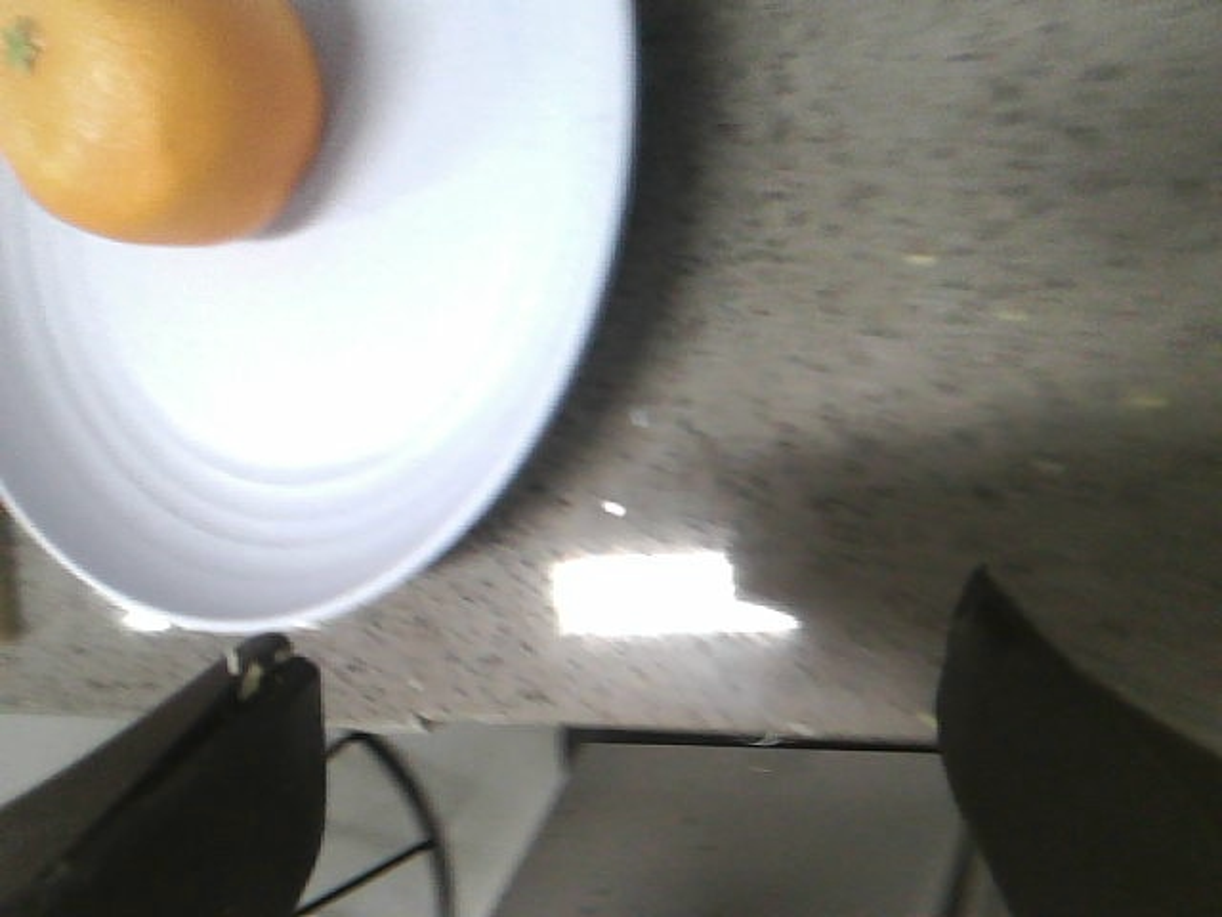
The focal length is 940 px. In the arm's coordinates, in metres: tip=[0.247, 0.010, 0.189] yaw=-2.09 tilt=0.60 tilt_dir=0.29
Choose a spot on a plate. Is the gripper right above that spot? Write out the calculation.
Plate: at (256, 428)
Spot straight below the gripper: (802, 610)
Error right in the image: about -0.143 m
Error up in the image: about 0.042 m
Image right, in the arm's axes = (cos(yaw), sin(yaw)) = (cos(-2.09), sin(-2.09)) = (-0.496, -0.868)
Image up, in the arm's axes = (-sin(yaw), cos(yaw)) = (0.868, -0.496)
Move = error right * image right + error up * image up = -0.143 * (-0.496, -0.868) + 0.042 * (0.868, -0.496) = (0.107, 0.103) m
Target = tip + move = (0.247, 0.010) + (0.107, 0.103) = (0.354, 0.113) m
Length of the move = sqrt(0.107^2 + 0.103^2) = 0.149 m
Lined up (within 0.02 m)? 0.149 >= 0.02, so no
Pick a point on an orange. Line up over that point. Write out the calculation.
Orange: at (163, 119)
Spot straight below the gripper: (802, 610)
Error right in the image: about -0.110 m
Error up in the image: about 0.100 m
Image right, in the arm's axes = (cos(yaw), sin(yaw)) = (cos(-2.09), sin(-2.09)) = (-0.496, -0.868)
Image up, in the arm's axes = (-sin(yaw), cos(yaw)) = (0.868, -0.496)
Move = error right * image right + error up * image up = -0.110 * (-0.496, -0.868) + 0.100 * (0.868, -0.496) = (0.141, 0.046) m
Target = tip + move = (0.247, 0.010) + (0.141, 0.046) = (0.388, 0.056) m
Length of the move = sqrt(0.141^2 + 0.046^2) = 0.148 m
Lined up already (within 0.02 m)? 0.148 >= 0.02, so no
